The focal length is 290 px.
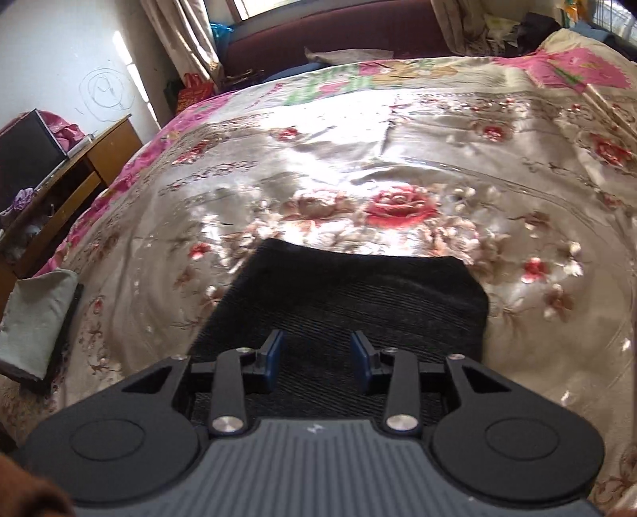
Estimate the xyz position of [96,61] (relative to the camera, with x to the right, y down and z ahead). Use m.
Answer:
(-1.502, -1.418, 1.283)

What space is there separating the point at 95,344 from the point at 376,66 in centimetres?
110.1

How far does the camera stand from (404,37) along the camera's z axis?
4.705 feet

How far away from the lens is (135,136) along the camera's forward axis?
4.348 ft

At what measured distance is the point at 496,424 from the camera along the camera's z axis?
50 mm

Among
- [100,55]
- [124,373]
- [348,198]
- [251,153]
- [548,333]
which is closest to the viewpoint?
[548,333]

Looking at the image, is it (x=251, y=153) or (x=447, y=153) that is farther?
(x=251, y=153)

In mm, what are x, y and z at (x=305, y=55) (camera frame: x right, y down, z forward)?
(-39, -1424, 1674)

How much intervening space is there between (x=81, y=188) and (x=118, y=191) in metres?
0.582

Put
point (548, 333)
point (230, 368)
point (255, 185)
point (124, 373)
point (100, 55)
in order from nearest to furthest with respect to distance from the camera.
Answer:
point (230, 368), point (548, 333), point (124, 373), point (255, 185), point (100, 55)

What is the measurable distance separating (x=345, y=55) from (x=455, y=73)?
3.742ft

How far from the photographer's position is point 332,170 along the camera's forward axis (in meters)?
0.449

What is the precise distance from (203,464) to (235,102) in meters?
1.195

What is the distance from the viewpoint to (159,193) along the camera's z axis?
0.551m

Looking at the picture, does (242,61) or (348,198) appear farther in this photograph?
(242,61)

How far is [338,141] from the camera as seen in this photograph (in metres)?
0.507

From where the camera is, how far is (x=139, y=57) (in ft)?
5.316

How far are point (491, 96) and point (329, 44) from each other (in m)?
1.569

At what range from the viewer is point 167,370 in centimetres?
7.4

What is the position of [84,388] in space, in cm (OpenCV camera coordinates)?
(-30.7, 16.8, 29.0)

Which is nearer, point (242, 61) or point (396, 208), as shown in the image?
point (396, 208)

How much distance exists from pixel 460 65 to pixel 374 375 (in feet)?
3.339

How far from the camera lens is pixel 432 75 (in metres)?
0.668
